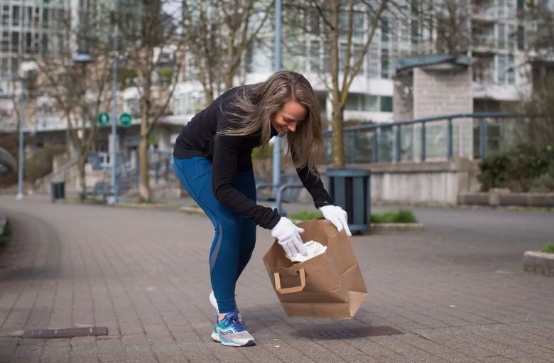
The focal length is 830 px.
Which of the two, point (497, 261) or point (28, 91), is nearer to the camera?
point (497, 261)

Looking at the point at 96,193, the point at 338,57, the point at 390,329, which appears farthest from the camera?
the point at 96,193

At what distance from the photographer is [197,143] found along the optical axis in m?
4.88

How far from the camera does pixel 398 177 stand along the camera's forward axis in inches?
960

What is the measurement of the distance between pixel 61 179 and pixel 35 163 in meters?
6.56

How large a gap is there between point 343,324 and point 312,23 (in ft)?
41.6

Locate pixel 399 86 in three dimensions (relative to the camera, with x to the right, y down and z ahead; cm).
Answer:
(427, -331, 2886)

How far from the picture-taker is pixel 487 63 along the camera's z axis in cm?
5462

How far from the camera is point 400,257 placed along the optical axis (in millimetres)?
9797

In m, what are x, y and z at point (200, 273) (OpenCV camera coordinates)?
(-0.78, 0.95, 8.48)

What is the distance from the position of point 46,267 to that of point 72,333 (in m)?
4.29

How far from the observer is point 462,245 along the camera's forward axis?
1120 centimetres

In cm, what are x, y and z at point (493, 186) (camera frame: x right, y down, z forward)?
(557, 13, 2133)

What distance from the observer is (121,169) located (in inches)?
1795

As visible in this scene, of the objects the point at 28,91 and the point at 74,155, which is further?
the point at 74,155

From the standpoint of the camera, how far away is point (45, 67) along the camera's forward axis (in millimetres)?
39312

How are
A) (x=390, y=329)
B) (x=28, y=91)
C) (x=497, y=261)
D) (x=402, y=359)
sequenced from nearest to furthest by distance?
(x=402, y=359) → (x=390, y=329) → (x=497, y=261) → (x=28, y=91)

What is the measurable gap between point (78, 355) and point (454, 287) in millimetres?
3688

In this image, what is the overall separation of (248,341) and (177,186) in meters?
34.8

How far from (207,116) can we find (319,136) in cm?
66

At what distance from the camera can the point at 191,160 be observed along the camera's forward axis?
4887 mm

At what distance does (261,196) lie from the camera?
17.7 meters

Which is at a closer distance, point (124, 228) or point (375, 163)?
point (124, 228)
